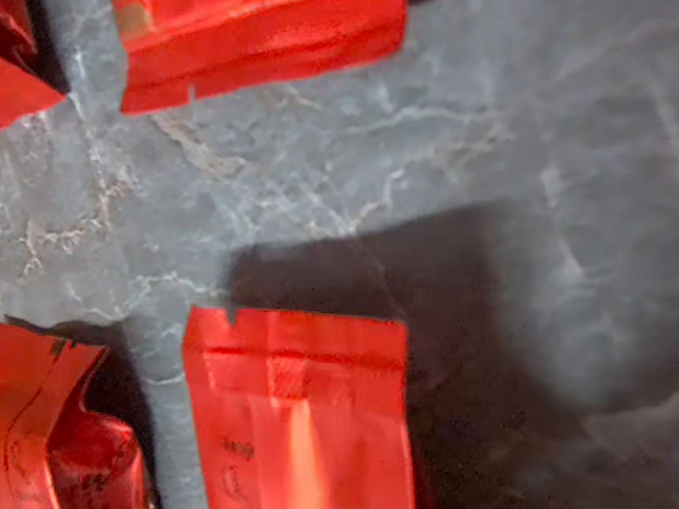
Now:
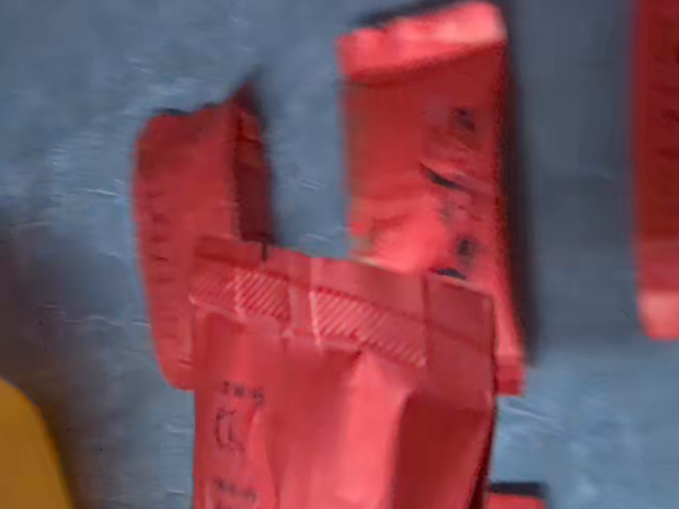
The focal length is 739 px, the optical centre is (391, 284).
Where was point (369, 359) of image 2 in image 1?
moved
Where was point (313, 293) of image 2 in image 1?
moved
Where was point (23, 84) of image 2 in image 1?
out of view
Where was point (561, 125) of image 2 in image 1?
out of view
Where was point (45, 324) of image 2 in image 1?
out of view
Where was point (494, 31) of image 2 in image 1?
out of view
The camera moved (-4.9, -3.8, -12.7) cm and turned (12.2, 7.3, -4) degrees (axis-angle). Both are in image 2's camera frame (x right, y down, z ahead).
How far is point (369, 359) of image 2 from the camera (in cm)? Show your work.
In image 1: it moved, so can't triangulate
Estimated depth ≈ 8.8 cm
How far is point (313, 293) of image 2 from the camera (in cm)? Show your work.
In image 1: it moved, so can't triangulate
Estimated depth ≈ 9.4 cm
